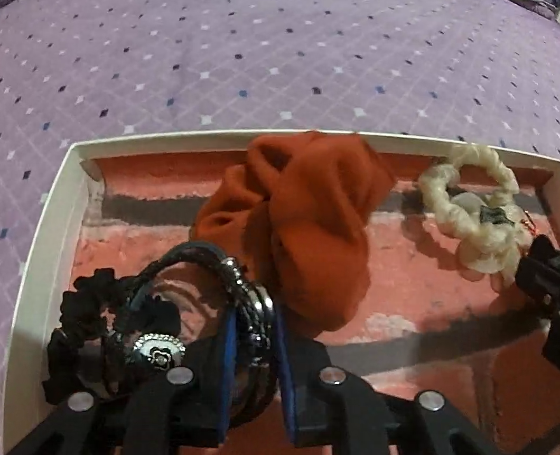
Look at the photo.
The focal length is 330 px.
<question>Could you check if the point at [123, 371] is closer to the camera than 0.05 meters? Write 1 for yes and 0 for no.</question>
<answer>0</answer>
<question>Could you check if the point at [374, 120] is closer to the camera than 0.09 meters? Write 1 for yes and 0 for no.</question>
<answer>0</answer>
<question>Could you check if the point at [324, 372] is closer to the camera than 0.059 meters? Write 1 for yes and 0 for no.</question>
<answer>0</answer>
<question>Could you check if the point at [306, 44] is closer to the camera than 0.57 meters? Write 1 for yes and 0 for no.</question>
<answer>1</answer>
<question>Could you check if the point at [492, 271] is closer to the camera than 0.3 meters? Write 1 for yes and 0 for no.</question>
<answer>1</answer>
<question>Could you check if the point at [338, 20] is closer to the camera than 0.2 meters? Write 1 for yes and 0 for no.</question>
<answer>0</answer>
